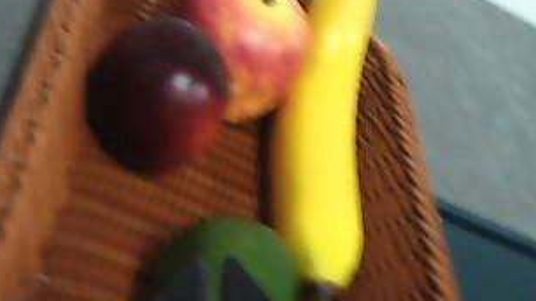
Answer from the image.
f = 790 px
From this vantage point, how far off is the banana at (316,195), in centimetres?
35.6 centimetres
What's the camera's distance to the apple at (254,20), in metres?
0.375 metres
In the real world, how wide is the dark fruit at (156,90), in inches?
2.5 inches
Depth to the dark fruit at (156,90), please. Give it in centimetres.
32.8 centimetres
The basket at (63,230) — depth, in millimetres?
318 millimetres
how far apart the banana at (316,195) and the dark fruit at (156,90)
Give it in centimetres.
8.8 centimetres
